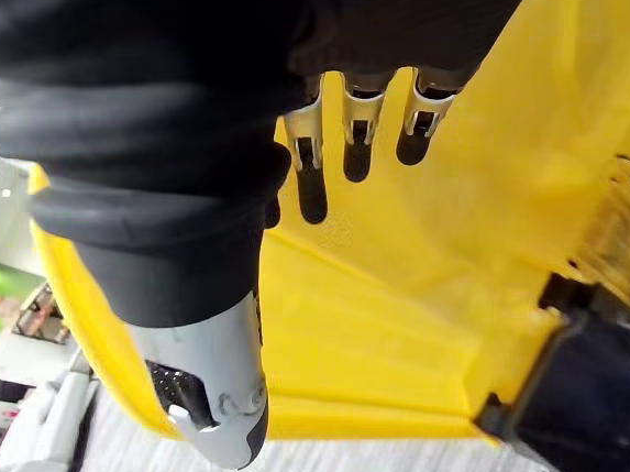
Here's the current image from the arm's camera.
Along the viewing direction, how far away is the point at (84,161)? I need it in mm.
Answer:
Estimated at 45 millimeters.
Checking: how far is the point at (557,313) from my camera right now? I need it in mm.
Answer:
Close to 219 millimeters.
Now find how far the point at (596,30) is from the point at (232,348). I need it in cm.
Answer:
About 29.0 centimeters, straight-line.
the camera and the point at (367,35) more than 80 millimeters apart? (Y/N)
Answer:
N
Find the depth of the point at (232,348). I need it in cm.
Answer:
Its depth is about 6.5 centimeters.
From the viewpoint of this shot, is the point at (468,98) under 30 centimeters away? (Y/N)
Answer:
Y
